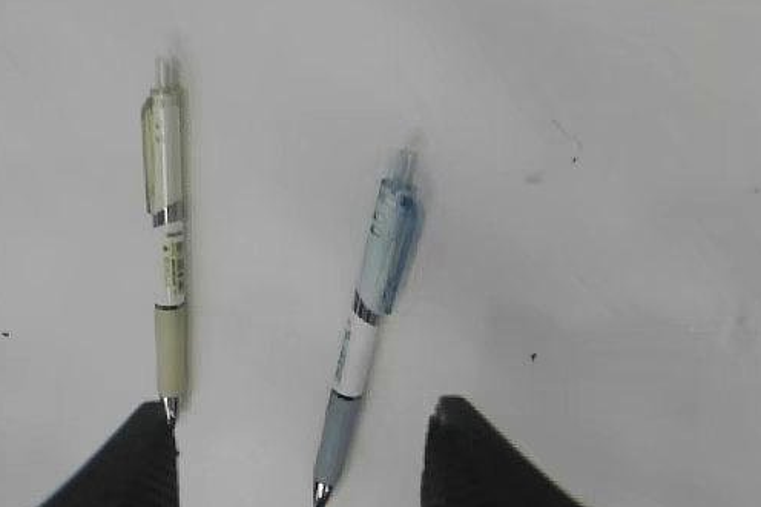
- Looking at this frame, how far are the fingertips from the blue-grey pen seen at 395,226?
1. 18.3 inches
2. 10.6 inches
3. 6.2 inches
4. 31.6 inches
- 3
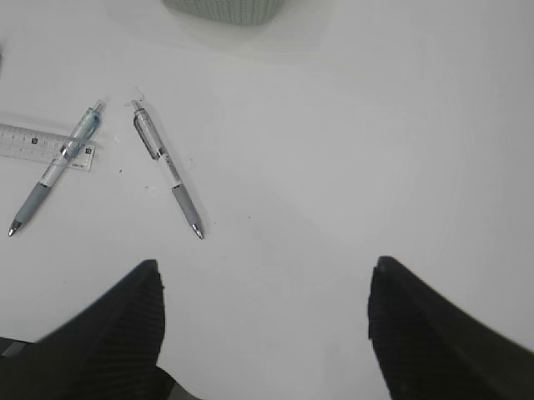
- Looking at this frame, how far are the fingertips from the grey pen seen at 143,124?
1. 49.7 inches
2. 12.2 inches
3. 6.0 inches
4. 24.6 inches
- 2
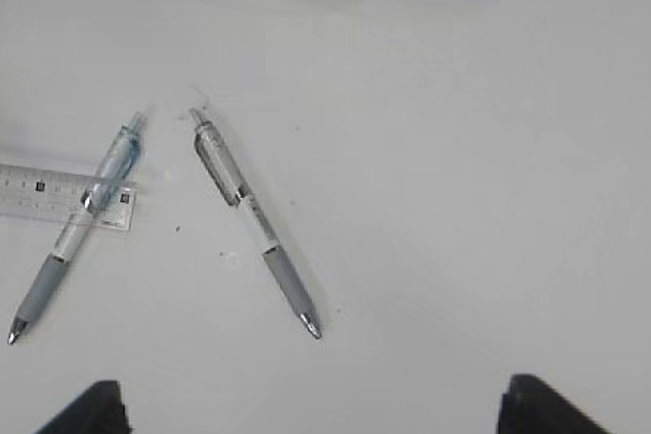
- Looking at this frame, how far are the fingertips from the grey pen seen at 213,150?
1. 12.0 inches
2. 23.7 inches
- 1
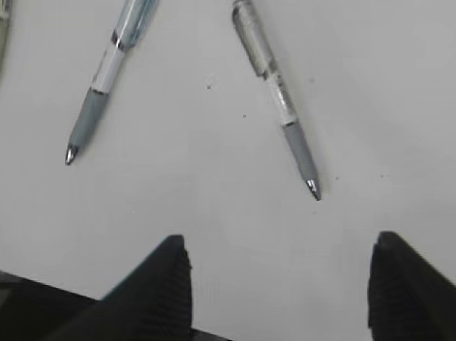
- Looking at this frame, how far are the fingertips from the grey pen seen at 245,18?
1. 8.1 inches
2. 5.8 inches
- 1
